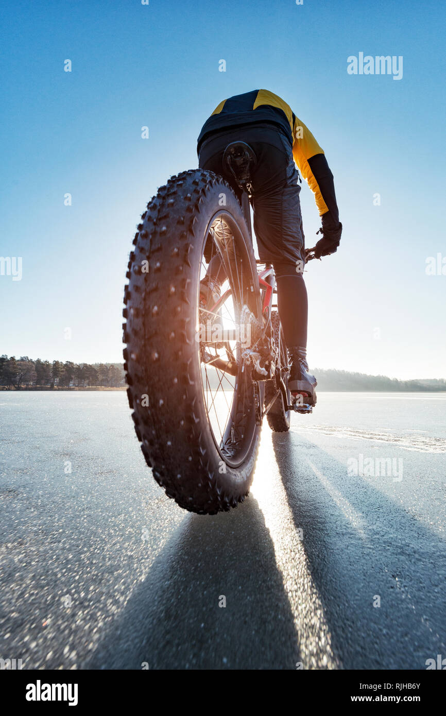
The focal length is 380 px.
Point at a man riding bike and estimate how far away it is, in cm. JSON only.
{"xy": [276, 205], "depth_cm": 153.1}
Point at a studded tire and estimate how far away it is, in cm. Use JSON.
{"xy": [177, 344], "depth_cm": 82.0}
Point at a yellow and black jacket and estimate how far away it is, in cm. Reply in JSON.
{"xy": [294, 134], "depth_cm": 160.1}
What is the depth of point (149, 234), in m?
0.90
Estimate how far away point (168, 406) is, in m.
0.82
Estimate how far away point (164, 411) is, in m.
0.82
